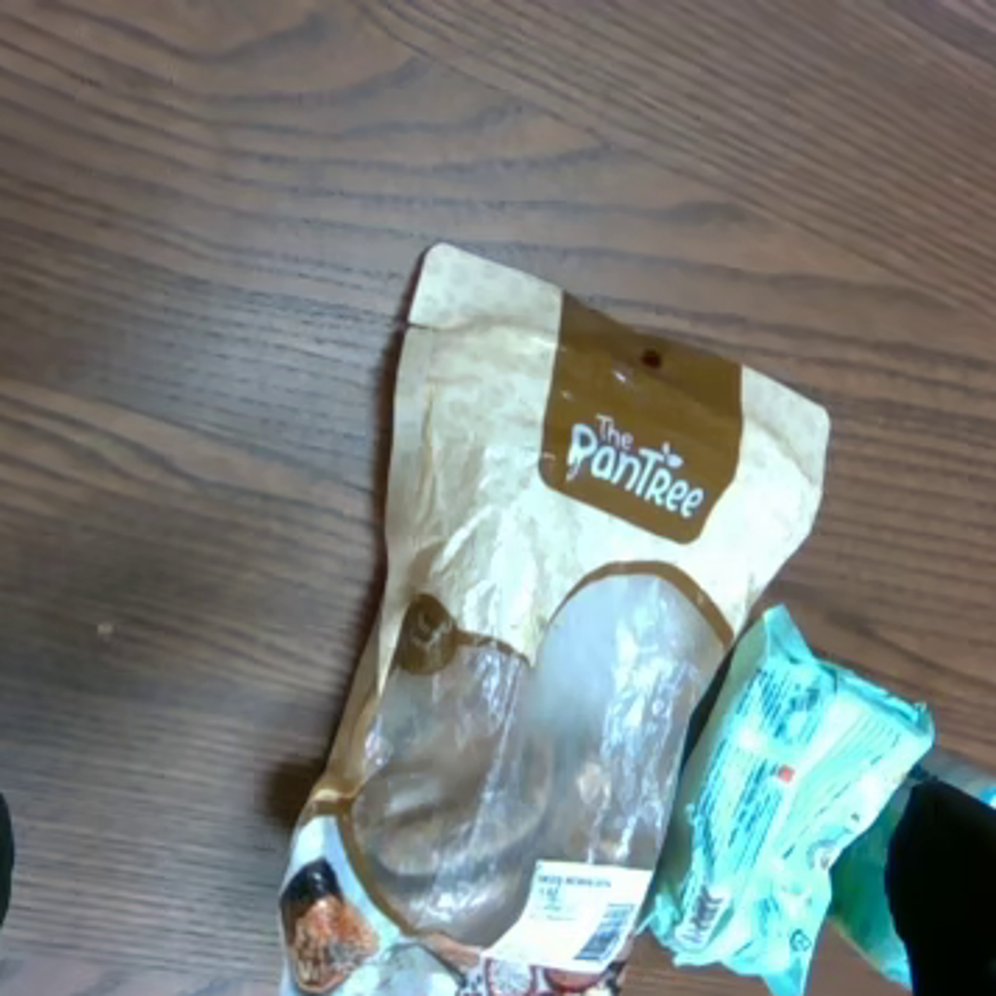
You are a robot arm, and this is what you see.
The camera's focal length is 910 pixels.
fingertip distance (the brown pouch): 18.0 centimeters
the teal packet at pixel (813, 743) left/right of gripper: Right
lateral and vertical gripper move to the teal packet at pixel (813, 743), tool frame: 12.4 centimeters right; 12.9 centimeters down
